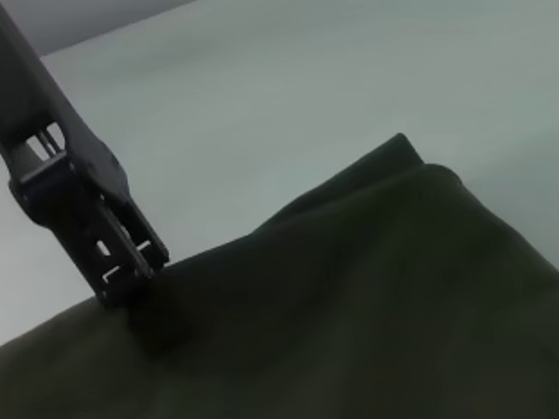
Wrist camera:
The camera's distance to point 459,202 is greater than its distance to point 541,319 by 6.2 centimeters.
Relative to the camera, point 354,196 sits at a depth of 48.3 centimeters.
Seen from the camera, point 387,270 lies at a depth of 43.5 centimeters.
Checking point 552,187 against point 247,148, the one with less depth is point 552,187.
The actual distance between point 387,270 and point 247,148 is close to 15.7 centimeters.
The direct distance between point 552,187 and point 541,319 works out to 8.8 centimeters.
